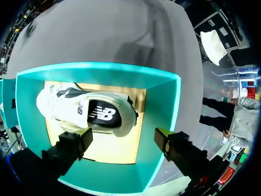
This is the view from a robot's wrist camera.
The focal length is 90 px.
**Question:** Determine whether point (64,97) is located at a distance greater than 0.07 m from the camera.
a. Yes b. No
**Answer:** a. Yes

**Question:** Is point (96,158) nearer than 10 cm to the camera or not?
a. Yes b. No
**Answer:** b. No

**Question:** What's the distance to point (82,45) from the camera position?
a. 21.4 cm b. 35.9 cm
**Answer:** a. 21.4 cm

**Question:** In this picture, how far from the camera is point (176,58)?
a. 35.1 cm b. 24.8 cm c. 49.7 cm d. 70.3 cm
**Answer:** b. 24.8 cm

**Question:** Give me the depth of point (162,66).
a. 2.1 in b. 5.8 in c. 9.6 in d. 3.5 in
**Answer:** c. 9.6 in

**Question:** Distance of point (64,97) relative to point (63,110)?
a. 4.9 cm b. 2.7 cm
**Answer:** b. 2.7 cm

